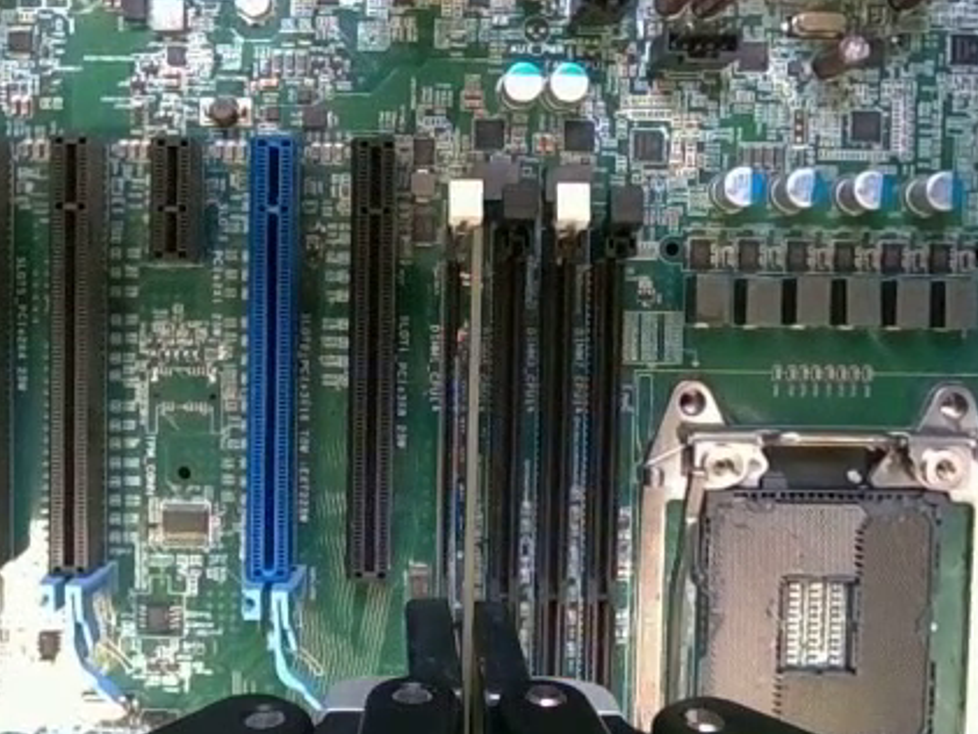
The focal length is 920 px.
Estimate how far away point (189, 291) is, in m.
0.194
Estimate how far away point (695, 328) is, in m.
0.193
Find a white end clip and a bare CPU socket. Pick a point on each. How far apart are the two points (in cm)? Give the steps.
White end clip: pixel (465, 203), depth ≈ 17.5 cm
Bare CPU socket: pixel (809, 598), depth ≈ 19.3 cm
Gap across the image ≈ 11.0 cm
Depth gap = 19.3 - 17.5 = 1.8 cm
Distance = √(gap across the image² + depth gap²) = √(11.0² + 1.8²) = 11.1 cm
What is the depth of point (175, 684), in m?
0.196
